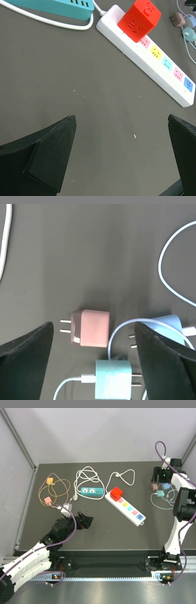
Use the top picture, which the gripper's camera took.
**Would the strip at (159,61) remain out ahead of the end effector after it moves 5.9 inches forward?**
yes

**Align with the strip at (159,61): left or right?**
right

